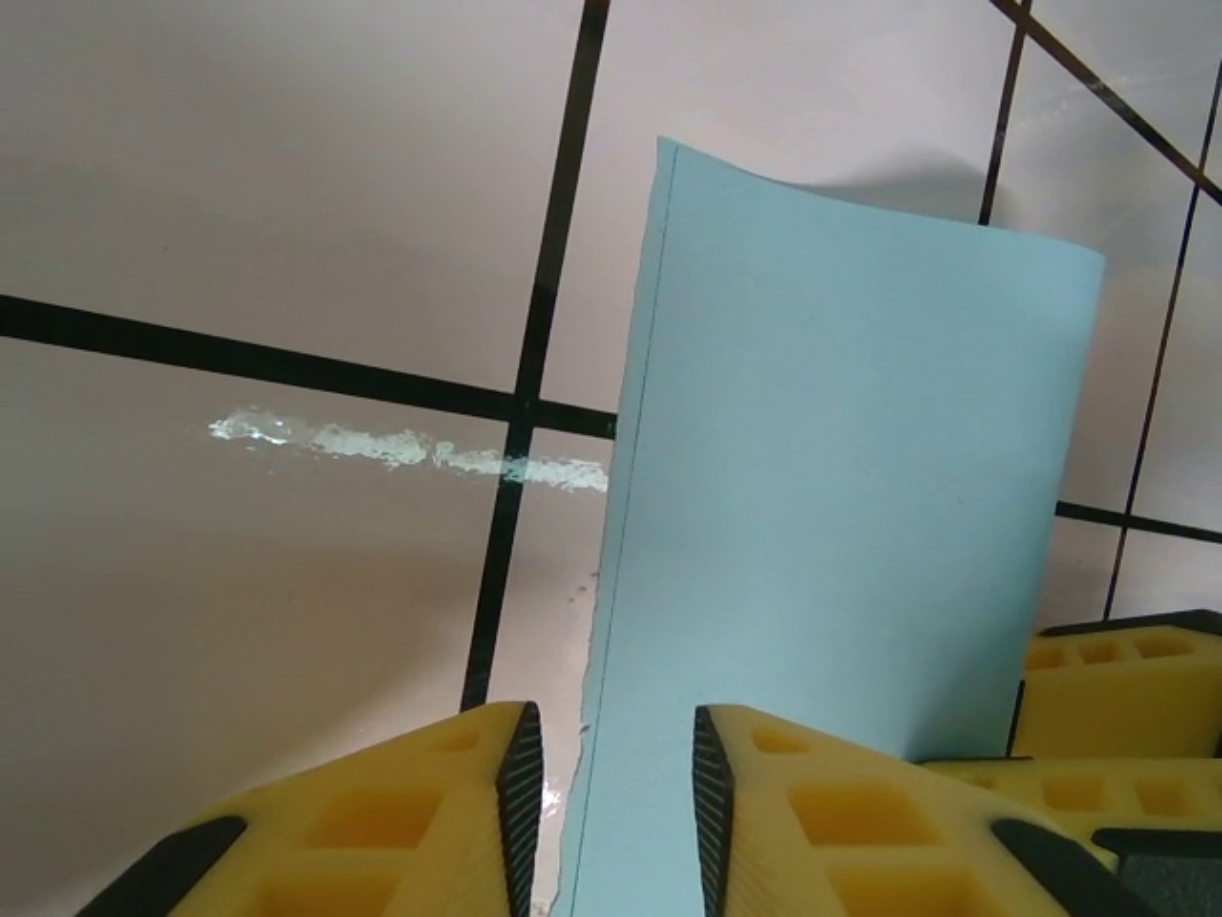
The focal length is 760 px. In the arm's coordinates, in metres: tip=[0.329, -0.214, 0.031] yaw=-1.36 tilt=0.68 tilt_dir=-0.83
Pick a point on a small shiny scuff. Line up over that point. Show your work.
Small shiny scuff: at (401, 449)
Spot straight below the gripper: (528, 675)
Gap right in the picture ≈ -0.018 m
Gap up in the picture ≈ 0.036 m
Picture right, in the arm's axes = (cos(yaw), sin(yaw)) = (cos(-1.36), sin(-1.36)) = (0.209, -0.978)
Picture up, in the arm's axes = (-sin(yaw), cos(yaw)) = (0.978, 0.209)
Move = gap right × picture right + gap up × picture up = -0.018 × (0.209, -0.978) + 0.036 × (0.978, 0.209) = (0.031, 0.025) m
Target = tip + move = (0.329, -0.214) + (0.031, 0.025) = (0.360, -0.189) m
Distance to move = √(0.031² + 0.025²) = 0.040 m
Already lined up (within 0.02 m)? 0.040 ≥ 0.02, so no
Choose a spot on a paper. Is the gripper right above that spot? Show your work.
Paper: at (854, 381)
Spot straight below the gripper: (528, 675)
Gap right in the picture ≈ 0.069 m
Gap up in the picture ≈ 0.042 m
Picture right, in the arm's axes = (cos(yaw), sin(yaw)) = (cos(-1.36), sin(-1.36)) = (0.209, -0.978)
Picture up, in the arm's axes = (-sin(yaw), cos(yaw)) = (0.978, 0.209)
Move = gap right × picture right + gap up × picture up = 0.069 × (0.209, -0.978) + 0.042 × (0.978, 0.209) = (0.055, -0.059) m
Target = tip + move = (0.329, -0.214) + (0.055, -0.059) = (0.384, -0.273) m
Distance to move = √(0.055² + (-0.059)²) = 0.081 m
Lined up (within 0.02 m)? 0.081 ≥ 0.02, so no
